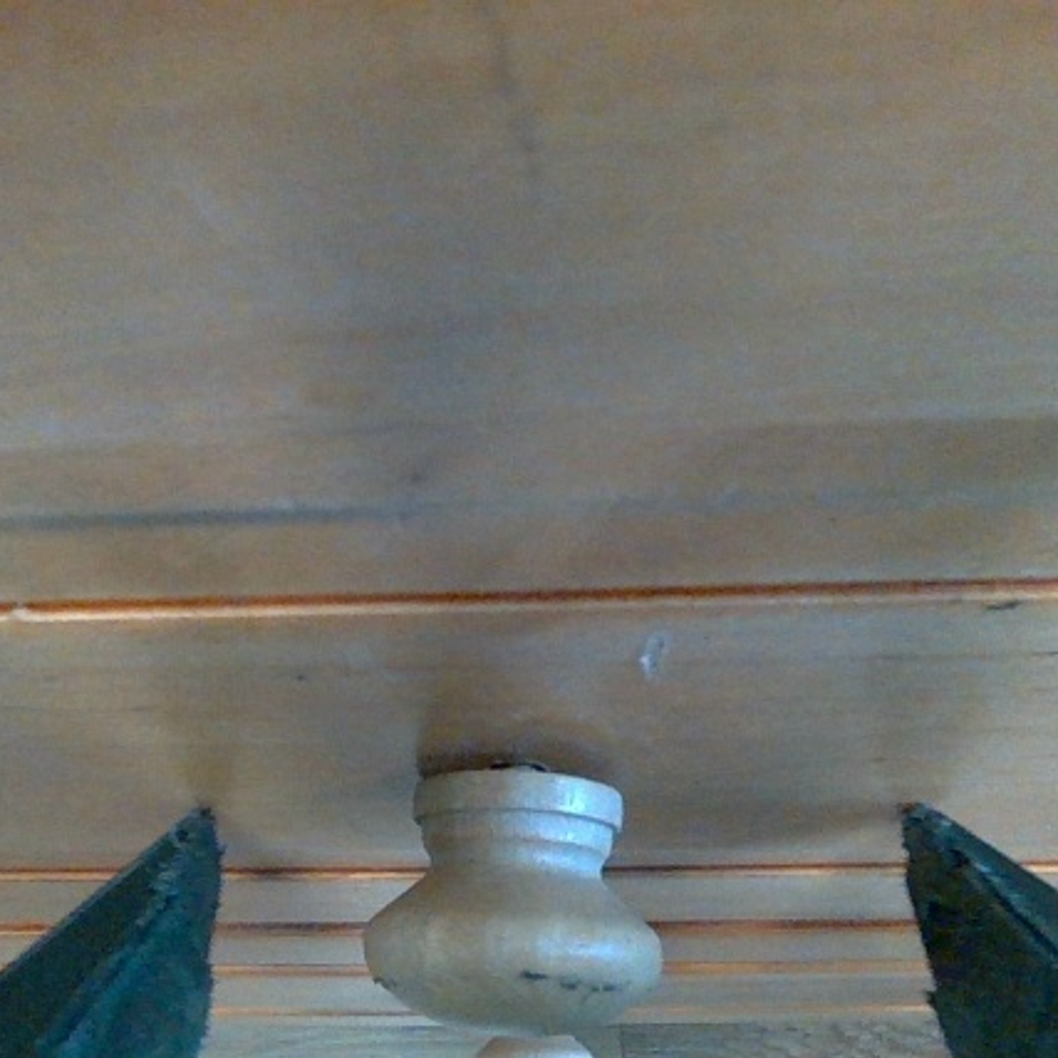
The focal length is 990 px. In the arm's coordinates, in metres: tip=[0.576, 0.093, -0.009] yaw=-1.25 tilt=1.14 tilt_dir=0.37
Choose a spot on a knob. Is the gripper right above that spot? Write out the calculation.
Knob: pixel (516, 925)
Spot straight below the gripper: (545, 827)
Error right in the image ≈ -0.002 m
Error up in the image ≈ -0.015 m
Image right, in the arm's axes = (cos(yaw), sin(yaw)) = (cos(-1.25), sin(-1.25)) = (0.315, -0.949)
Image up, in the arm's axes = (-sin(yaw), cos(yaw)) = (0.949, 0.315)
Move = error right × image right + error up × image up = -0.002 × (0.315, -0.949) + (-0.015) × (0.949, 0.315) = (-0.015, -0.003) m
New position = tip + move = (0.576, 0.093) + (-0.015, -0.003) = (0.561, 0.090) m
Length of the move = √((-0.015)² + (-0.003)²) = 0.015 m
Lined up (within 0.02 m)? 0.015 < 0.02, so yes
